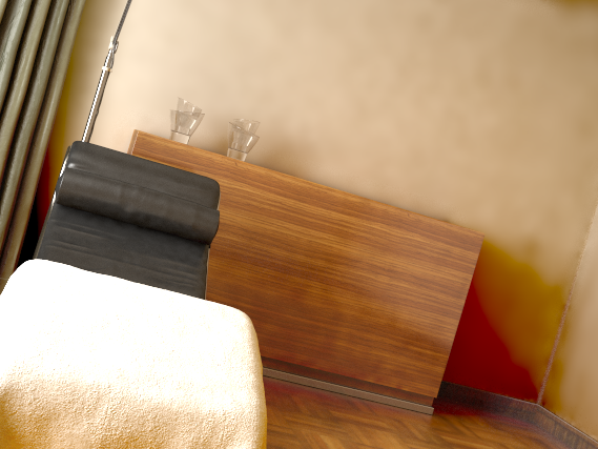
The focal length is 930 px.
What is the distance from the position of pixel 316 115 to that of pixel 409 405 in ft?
4.82

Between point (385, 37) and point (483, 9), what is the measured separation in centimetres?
55

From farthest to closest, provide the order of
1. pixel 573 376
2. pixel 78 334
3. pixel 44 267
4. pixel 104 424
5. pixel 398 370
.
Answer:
pixel 573 376 > pixel 398 370 > pixel 44 267 > pixel 78 334 > pixel 104 424

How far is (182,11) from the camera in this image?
4.38m

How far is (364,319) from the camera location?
14.0ft

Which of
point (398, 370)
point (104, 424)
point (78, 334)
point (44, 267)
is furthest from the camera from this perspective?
point (398, 370)

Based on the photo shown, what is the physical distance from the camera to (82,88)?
14.2ft

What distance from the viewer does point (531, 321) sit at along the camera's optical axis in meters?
4.95

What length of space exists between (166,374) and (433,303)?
2454 mm

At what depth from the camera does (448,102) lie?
15.5ft

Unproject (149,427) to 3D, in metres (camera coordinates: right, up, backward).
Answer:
(-0.31, -0.42, -1.97)

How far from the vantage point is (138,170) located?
11.2ft

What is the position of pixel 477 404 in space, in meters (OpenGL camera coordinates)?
(0.95, -0.95, -4.93)

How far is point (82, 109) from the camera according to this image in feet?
14.2

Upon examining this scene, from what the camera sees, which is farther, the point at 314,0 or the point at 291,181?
the point at 314,0

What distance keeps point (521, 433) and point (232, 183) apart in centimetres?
192

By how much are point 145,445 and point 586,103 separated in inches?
143

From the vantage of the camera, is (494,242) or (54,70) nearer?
(54,70)

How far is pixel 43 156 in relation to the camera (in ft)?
13.4

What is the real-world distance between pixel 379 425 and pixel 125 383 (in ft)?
6.88

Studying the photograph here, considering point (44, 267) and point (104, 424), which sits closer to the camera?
point (104, 424)

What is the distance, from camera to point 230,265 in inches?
162

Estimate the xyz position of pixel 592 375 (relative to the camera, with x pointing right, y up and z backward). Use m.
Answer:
(1.47, -0.76, -4.61)
